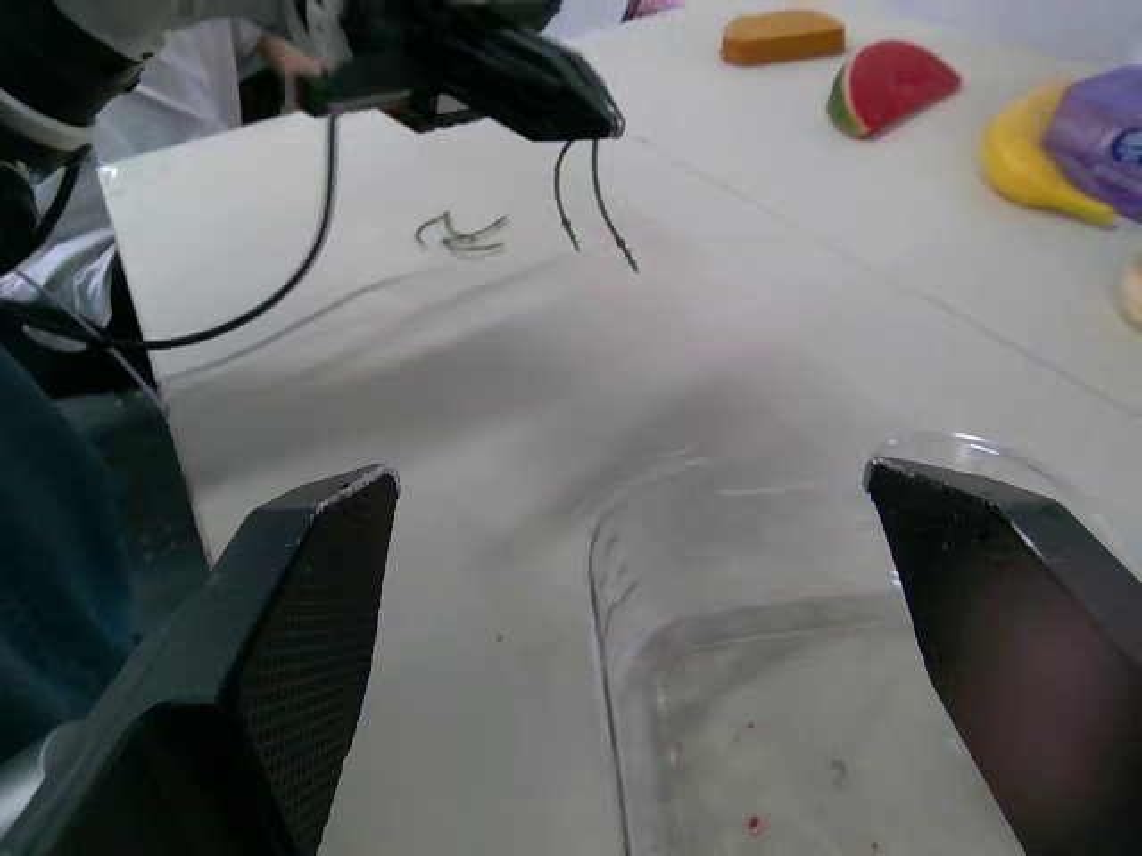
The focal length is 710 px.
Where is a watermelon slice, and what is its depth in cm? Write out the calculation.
Pixel: (894, 79)
Opposite edges: (867, 46), (905, 117)
Size in the image = √((905 - 867)² + (117 - 46)²) = 81 px
True size ≈ 6.6 cm
Depth = focal length · true size / size in the image = 710 · 6.6 / 81 = 57.9 cm
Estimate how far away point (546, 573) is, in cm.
28.2
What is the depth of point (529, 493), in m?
0.313
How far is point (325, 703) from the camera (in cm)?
7.1
